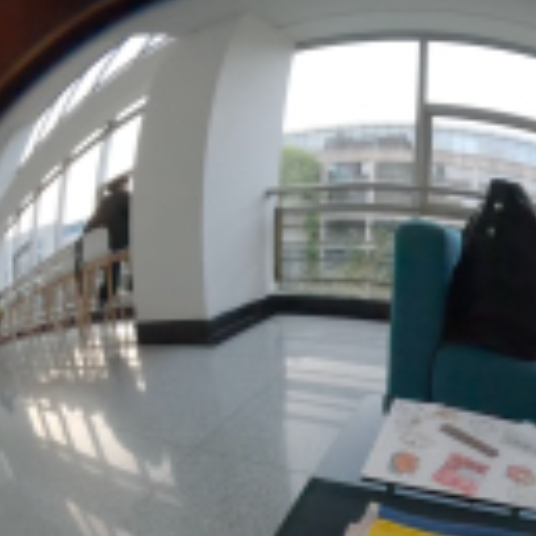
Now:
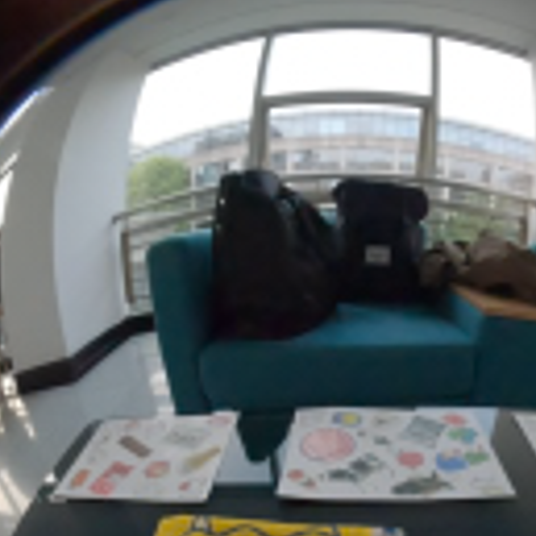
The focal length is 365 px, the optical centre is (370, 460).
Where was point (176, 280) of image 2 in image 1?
[430, 269]
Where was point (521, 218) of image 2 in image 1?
out of view
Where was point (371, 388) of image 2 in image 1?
out of view
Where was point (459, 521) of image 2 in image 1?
out of view
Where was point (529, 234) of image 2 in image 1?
out of view
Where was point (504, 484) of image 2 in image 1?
out of view
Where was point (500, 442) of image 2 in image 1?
out of view
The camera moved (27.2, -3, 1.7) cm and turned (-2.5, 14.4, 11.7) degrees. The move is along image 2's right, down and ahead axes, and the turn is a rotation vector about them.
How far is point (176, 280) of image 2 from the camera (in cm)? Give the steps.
Match in image 1: (430, 269)
Lens distortion: too large to triangulate
Estimated depth ≈ 58.9 cm
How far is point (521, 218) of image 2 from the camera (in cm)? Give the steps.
Match in image 1: out of view, so can't triangulate
Estimated depth ≈ 212.1 cm
